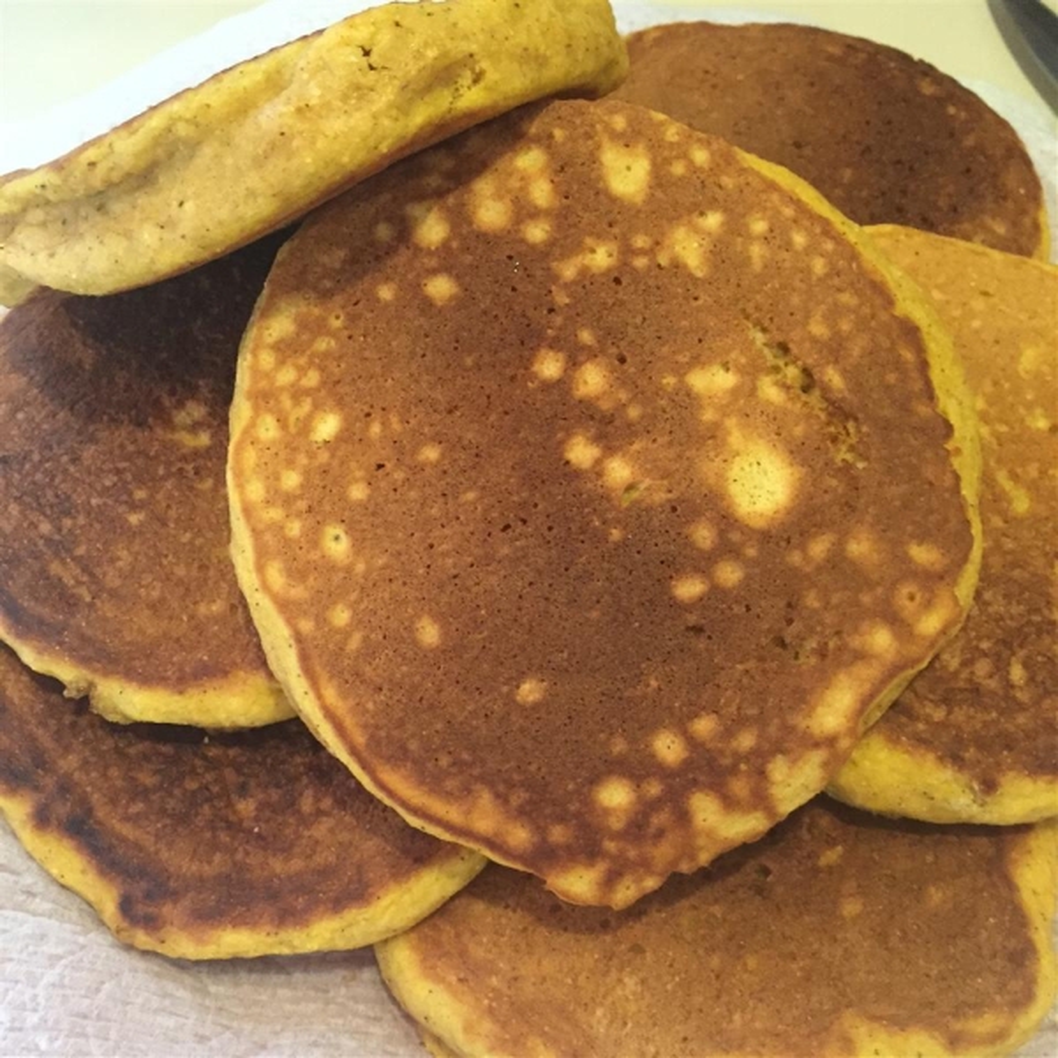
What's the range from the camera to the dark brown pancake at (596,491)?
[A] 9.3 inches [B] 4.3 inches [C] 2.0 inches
A
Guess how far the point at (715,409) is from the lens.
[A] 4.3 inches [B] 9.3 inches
B
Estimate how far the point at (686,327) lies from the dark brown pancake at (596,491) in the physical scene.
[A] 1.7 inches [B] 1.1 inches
B
